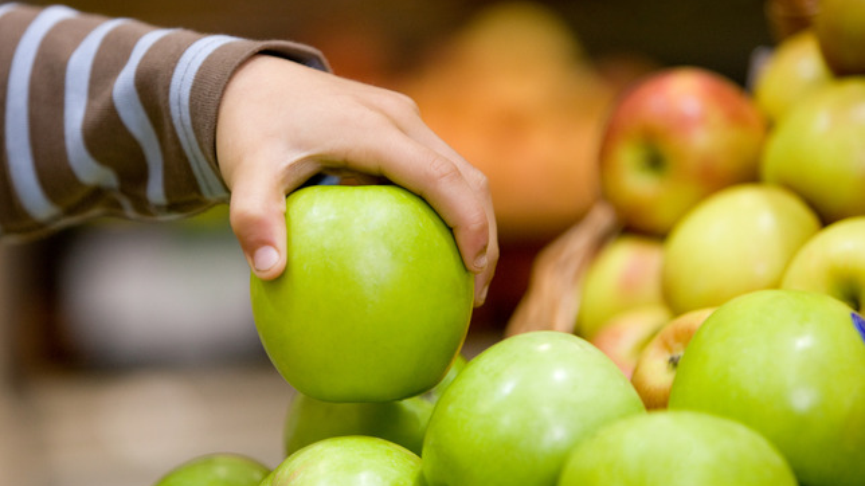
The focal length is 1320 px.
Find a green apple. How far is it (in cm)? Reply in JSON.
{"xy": [363, 296], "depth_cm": 37.9}
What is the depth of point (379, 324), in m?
0.380
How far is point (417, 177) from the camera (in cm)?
39.5
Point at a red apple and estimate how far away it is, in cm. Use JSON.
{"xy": [677, 145], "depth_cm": 63.0}
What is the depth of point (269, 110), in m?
0.412
